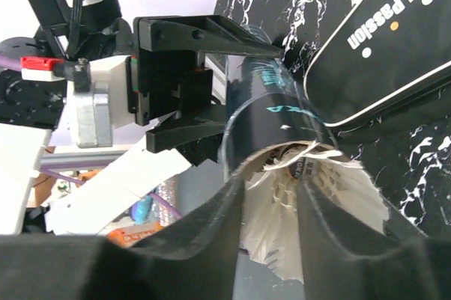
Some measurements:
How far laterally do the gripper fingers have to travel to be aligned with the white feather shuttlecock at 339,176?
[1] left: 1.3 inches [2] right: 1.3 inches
2
